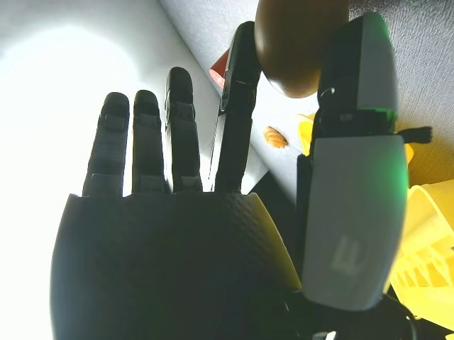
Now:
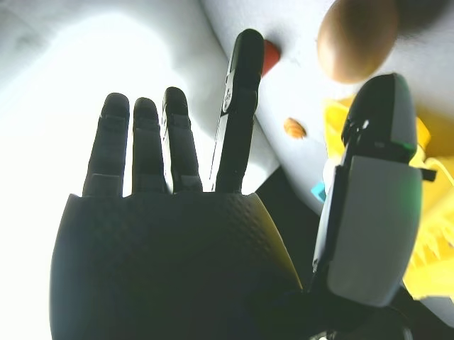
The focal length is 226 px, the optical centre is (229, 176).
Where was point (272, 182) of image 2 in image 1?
[260, 187]
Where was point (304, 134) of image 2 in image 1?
[286, 143]
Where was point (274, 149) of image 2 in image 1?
[260, 155]
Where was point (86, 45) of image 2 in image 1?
[41, 63]
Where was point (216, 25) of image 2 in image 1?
[183, 32]
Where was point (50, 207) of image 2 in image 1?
[22, 235]
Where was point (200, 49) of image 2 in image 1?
[170, 58]
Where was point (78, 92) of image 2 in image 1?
[38, 113]
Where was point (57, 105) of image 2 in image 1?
[16, 129]
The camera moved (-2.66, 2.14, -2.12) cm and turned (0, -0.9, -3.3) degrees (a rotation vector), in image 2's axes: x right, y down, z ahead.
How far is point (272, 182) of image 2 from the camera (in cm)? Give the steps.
In image 1: (260, 187)
Lens distortion: small
With the camera's turn undone = (260, 187) rotated by (0, 0.9, 3.3) degrees = (263, 189)
Parallax in x = 263 − 272 = -9 px, too small to triangulate
Depth by eye ≈ 72.3 cm
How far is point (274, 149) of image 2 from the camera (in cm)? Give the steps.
In image 1: (260, 155)
Lens distortion: small
With the camera's turn undone = (260, 155) rotated by (0, 0.9, 3.3) degrees = (265, 157)
Parallax in x = 265 − 274 = -9 px, too small to triangulate
Depth by eye ≈ 57.2 cm
